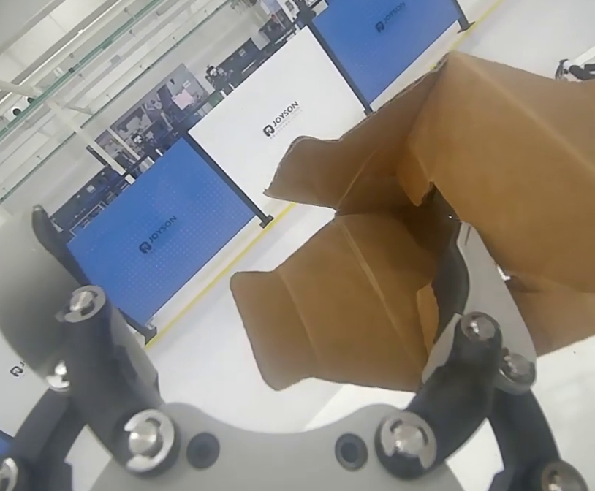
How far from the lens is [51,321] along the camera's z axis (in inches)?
3.20

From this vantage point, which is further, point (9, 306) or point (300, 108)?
point (300, 108)

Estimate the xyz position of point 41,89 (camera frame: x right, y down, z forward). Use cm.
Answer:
(-338.0, -203.4, 417.2)

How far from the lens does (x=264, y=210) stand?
3361 millimetres

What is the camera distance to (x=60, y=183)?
4.361 m

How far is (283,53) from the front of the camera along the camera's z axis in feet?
9.577

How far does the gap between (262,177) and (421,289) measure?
3190 millimetres

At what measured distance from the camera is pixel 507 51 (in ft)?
8.452

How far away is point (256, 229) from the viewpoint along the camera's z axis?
3386 millimetres

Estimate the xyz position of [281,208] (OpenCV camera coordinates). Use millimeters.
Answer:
(-153, -362, 3416)

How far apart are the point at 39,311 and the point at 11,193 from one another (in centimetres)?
549.1

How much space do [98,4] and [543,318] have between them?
5.769m

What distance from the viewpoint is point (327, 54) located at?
9.990 ft

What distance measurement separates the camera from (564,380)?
0.465 m

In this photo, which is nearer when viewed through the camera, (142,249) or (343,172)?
(343,172)

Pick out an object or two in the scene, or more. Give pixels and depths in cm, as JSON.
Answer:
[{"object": "carton", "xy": [559, 173], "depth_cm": 8.7}]

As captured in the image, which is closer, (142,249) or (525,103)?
(525,103)

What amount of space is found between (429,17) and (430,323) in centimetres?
403.3
